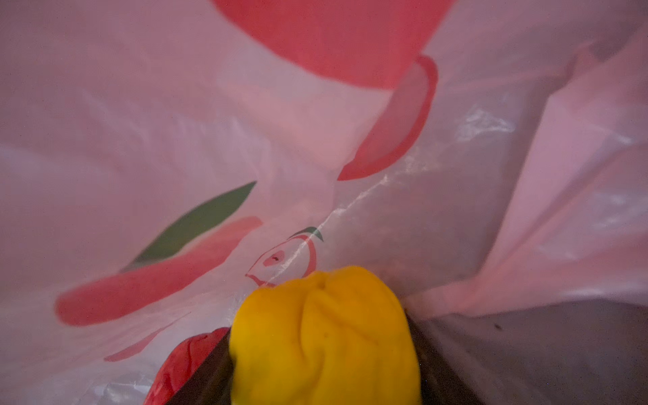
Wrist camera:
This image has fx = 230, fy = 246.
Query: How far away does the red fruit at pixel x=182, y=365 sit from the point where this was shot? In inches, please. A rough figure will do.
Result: From the viewpoint of this photo, the red fruit at pixel x=182, y=365 is 3 inches away.
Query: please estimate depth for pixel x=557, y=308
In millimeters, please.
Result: From where the picture was taken, pixel x=557, y=308 is about 71 millimeters away.
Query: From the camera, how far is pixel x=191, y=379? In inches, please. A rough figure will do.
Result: Relative to the camera, pixel x=191, y=379 sits at a depth of 3 inches.
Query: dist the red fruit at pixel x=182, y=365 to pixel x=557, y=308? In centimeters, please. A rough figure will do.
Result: The 3D distance between the red fruit at pixel x=182, y=365 and pixel x=557, y=308 comes to 12 centimeters.
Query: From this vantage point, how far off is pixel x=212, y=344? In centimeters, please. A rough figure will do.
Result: In camera coordinates, pixel x=212, y=344 has a depth of 8 centimeters.
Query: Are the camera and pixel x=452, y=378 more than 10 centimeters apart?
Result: No.
